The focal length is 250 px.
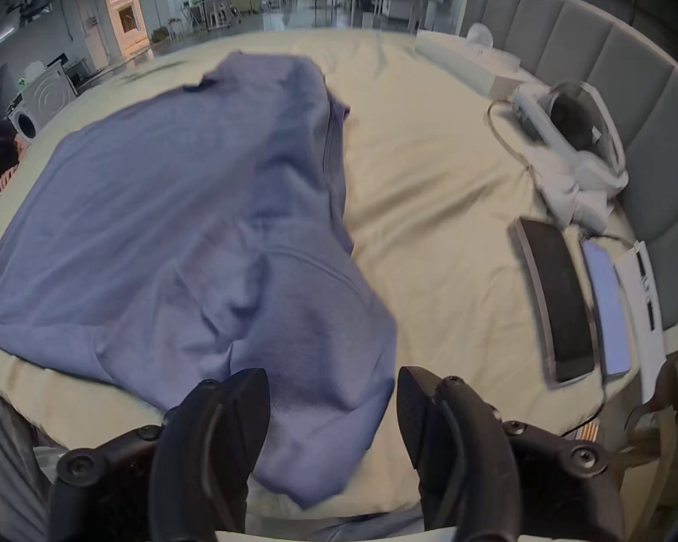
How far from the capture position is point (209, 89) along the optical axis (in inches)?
11.88

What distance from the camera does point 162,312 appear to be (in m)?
0.16

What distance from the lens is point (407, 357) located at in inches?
5.78

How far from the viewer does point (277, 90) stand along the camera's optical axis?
0.30 metres

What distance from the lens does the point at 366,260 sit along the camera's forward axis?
6.88 inches

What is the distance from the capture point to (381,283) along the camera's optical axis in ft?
0.55

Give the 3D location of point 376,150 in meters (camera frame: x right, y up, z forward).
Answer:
(0.040, 0.124, 0.234)

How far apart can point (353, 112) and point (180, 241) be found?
0.25 meters

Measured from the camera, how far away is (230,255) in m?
0.17

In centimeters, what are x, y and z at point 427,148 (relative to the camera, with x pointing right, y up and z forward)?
(10.1, 13.7, 24.4)

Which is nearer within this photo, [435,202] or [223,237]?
[223,237]

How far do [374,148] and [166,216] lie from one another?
8.44 inches

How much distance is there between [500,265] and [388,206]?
10.9 cm

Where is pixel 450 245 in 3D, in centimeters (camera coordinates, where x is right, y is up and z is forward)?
(9.1, 2.0, 18.6)

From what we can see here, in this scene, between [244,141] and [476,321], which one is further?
[244,141]

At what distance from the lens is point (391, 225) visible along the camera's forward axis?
190 millimetres

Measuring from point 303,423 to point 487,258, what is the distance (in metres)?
0.19

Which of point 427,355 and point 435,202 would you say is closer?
point 427,355

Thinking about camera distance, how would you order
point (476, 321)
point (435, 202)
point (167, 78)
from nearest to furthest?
point (476, 321)
point (435, 202)
point (167, 78)

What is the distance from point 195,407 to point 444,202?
22.9 centimetres

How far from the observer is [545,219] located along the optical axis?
8.24 inches

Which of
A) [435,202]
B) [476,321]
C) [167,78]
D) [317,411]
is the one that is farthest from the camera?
[167,78]

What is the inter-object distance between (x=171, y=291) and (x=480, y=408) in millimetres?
205
